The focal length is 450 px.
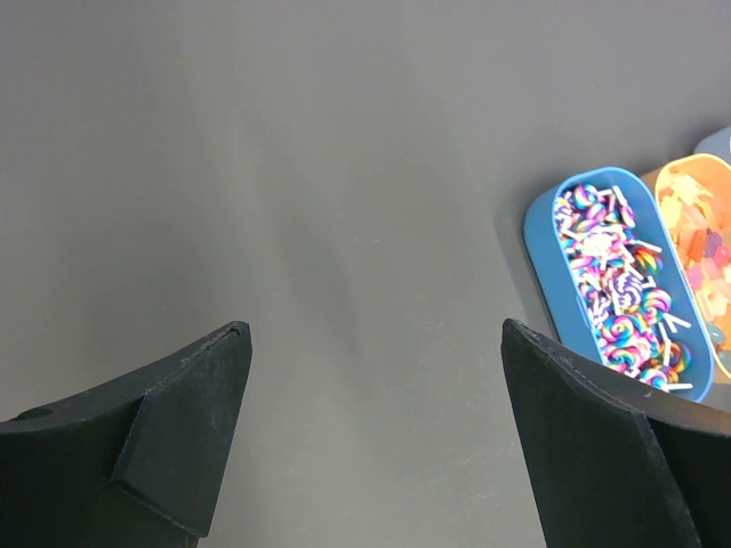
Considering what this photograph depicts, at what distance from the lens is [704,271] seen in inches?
15.17

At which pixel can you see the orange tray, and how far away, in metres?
(674, 169), 0.376 metres

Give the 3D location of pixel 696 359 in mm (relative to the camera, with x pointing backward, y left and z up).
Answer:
(-348, -257, -66)

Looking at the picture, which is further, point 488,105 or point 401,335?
point 488,105

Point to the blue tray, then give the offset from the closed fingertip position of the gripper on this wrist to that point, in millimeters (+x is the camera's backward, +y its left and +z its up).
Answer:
(539, 246), offset (-186, -126, 41)

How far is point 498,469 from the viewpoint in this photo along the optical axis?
32.0cm

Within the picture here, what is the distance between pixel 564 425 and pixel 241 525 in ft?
0.791

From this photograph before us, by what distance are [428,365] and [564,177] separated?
0.202 meters

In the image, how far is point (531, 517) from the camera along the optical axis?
0.321 metres

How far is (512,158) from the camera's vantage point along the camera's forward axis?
36.7 cm

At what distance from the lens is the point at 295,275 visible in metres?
0.302

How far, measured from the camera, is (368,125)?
336 mm

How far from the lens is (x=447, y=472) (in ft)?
1.015

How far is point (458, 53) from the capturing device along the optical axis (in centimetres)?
37.0

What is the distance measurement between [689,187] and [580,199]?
0.406 feet

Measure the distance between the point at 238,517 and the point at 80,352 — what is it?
0.137 m

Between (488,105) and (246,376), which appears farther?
(488,105)

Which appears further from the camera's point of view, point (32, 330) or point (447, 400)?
point (447, 400)

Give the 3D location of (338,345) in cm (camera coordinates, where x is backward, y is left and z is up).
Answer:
(-30.3, 2.2, -4.8)
